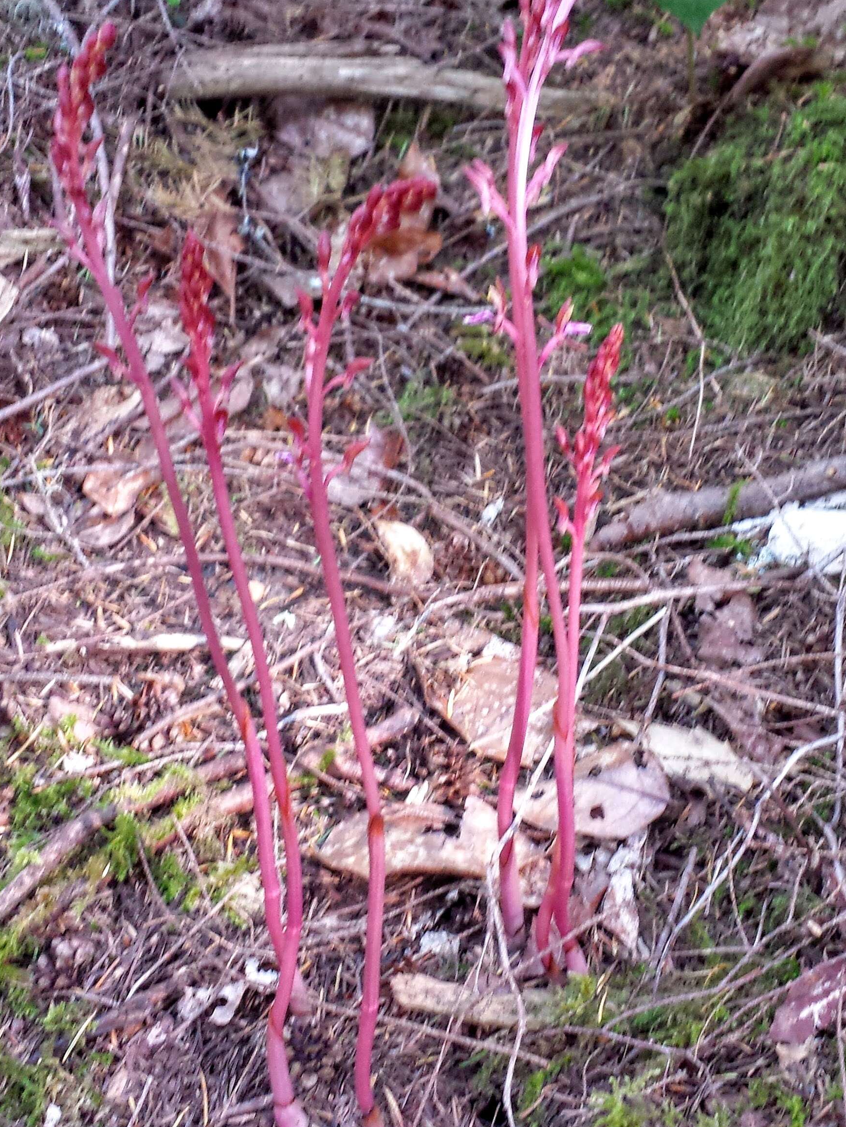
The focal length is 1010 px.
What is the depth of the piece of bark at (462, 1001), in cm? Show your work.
Opposite edges: (391, 991), (555, 1012)
Physical span ≈ 26.5 cm
Apparent span = √((555 - 391)² + (1012 - 991)²) = 165 px
Depth = focal length × physical span / apparent span = 1010 × 26.5 / 165 = 162.2 cm
